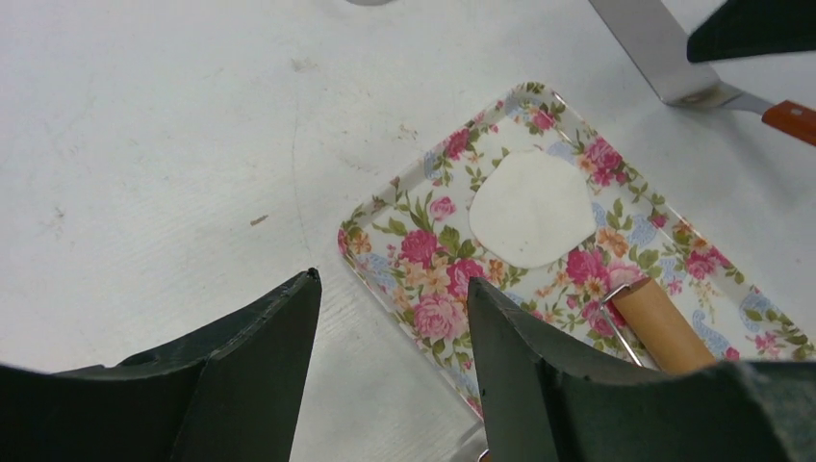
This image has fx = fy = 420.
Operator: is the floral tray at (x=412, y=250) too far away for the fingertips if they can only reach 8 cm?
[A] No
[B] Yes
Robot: B
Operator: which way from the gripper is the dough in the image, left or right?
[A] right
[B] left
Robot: A
